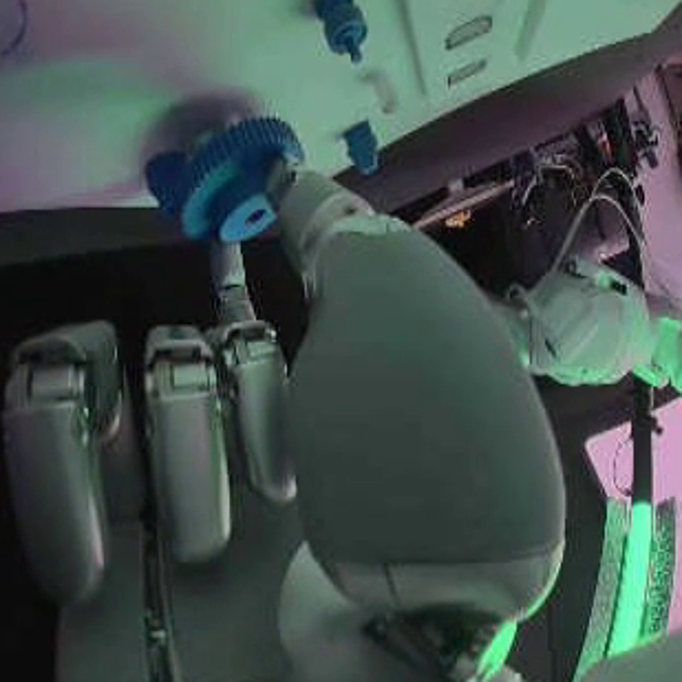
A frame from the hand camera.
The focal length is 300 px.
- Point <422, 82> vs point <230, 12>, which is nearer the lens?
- Point <230, 12>.
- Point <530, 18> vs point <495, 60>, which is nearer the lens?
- Point <530, 18>.
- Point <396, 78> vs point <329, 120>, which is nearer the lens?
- Point <396, 78>.
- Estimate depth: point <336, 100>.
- 139 mm.
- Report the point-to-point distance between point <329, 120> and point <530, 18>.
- 125 mm.
